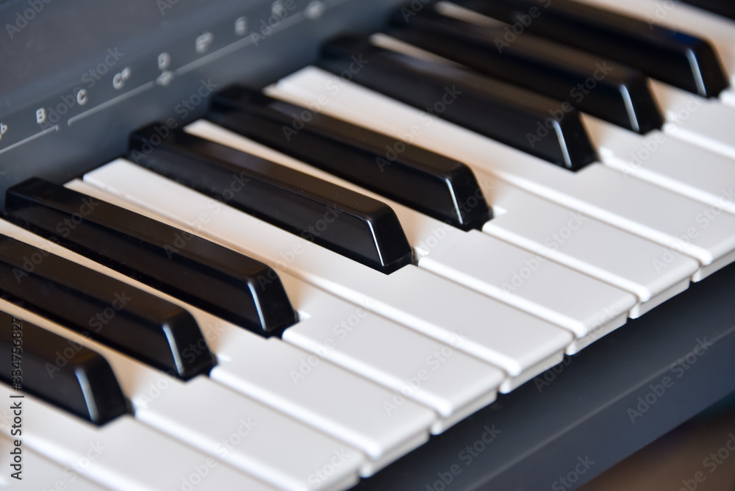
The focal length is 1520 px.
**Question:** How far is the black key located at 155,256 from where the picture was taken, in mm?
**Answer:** About 349 millimetres.

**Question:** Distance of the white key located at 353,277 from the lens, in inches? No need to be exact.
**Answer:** About 14 inches.

